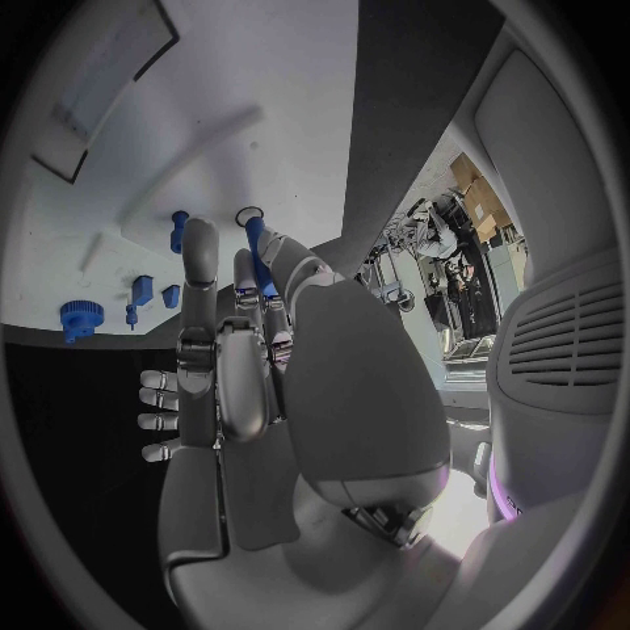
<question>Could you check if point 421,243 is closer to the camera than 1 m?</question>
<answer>No</answer>
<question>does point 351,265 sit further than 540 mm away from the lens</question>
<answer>No</answer>
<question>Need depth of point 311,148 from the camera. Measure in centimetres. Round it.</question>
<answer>9 cm</answer>
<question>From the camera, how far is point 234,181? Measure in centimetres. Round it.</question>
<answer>9 cm</answer>
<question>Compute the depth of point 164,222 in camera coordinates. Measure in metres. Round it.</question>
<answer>0.09 m</answer>
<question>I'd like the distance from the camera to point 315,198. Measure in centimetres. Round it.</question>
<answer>14 cm</answer>
